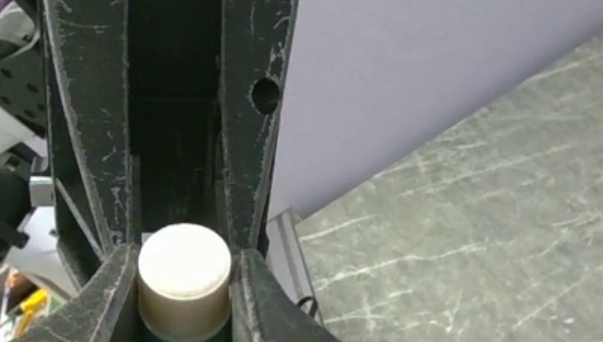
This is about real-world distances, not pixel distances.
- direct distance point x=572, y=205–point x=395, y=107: 24.9 cm
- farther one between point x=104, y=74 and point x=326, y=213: point x=326, y=213
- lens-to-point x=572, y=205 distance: 65.9 cm
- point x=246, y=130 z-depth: 17.0 cm
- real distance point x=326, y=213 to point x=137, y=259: 72.3 cm
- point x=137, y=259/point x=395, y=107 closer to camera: point x=137, y=259
